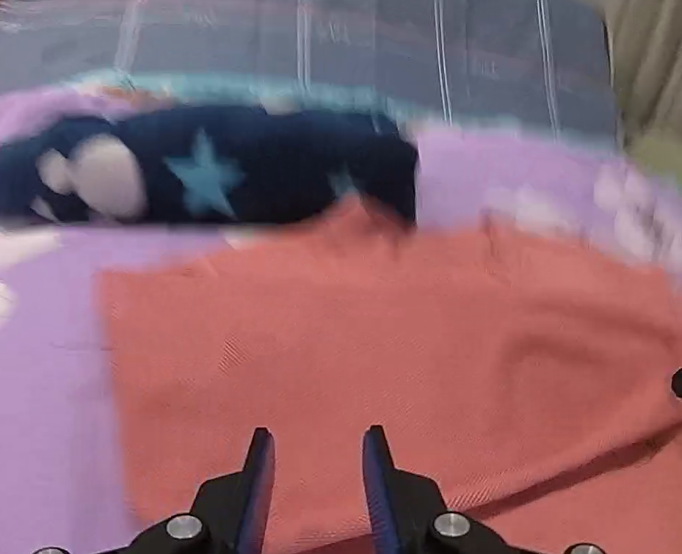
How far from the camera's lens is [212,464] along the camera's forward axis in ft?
0.487

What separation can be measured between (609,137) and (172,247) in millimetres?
1169

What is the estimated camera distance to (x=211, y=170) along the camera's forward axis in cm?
29.0

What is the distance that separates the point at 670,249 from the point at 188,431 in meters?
0.729

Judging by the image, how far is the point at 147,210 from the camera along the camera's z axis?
30.5 cm

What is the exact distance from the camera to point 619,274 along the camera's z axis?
330 millimetres

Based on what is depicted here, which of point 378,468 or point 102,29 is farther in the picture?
point 102,29

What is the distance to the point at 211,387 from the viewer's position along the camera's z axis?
0.176 metres

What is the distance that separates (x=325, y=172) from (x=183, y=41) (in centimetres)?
57.1

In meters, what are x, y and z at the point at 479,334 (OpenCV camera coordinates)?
(0.076, 0.031, 0.239)

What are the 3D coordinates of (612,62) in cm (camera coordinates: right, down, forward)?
(80.0, -65.7, 104.9)

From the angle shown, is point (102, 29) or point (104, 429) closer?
point (104, 429)

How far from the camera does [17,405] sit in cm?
15.6

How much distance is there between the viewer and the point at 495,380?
217 millimetres

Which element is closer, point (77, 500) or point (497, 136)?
point (77, 500)

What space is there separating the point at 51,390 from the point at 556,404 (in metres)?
0.253

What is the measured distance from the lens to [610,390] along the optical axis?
234 millimetres

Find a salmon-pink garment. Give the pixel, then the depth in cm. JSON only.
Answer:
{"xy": [397, 350], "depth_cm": 21.8}
